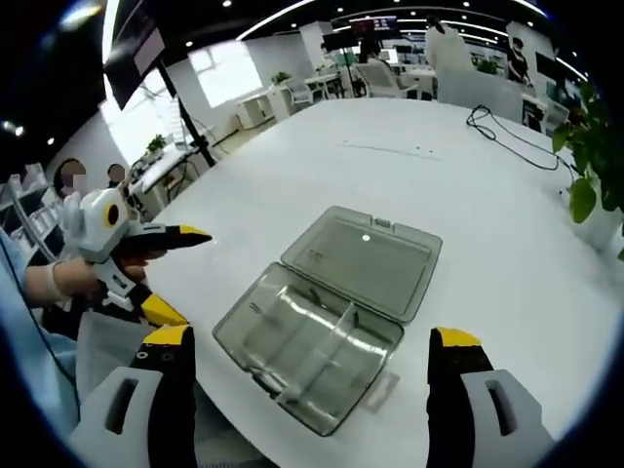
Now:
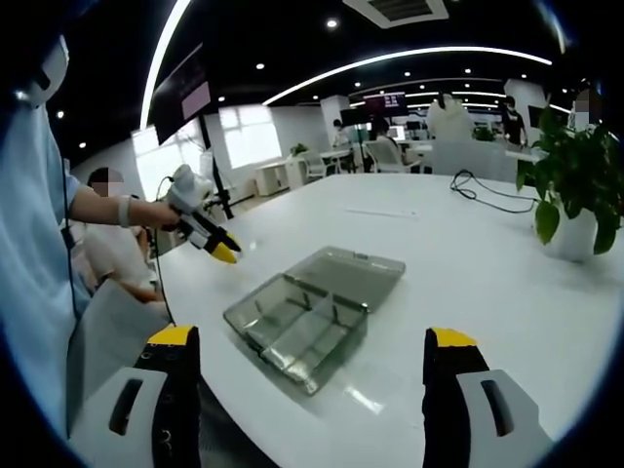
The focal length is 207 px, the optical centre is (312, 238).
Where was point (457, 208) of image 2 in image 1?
[478, 148]
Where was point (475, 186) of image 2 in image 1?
[493, 125]
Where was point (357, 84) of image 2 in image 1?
[339, 9]
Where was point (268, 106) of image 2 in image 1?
[243, 41]
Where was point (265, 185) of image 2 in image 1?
[249, 118]
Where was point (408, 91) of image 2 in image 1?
[398, 16]
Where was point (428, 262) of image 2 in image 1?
[461, 228]
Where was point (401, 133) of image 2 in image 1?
[393, 56]
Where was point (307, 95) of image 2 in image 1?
[284, 24]
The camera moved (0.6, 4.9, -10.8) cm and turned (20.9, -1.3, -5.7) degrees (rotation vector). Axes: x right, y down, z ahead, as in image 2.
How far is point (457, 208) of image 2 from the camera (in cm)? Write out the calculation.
Same point in image 1: (478, 148)
Lens distortion: too large to triangulate
Depth by eye ≈ 50.1 cm
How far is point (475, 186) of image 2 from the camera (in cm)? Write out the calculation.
Same point in image 1: (493, 125)
Lens distortion: too large to triangulate
Depth by eye ≈ 64.3 cm
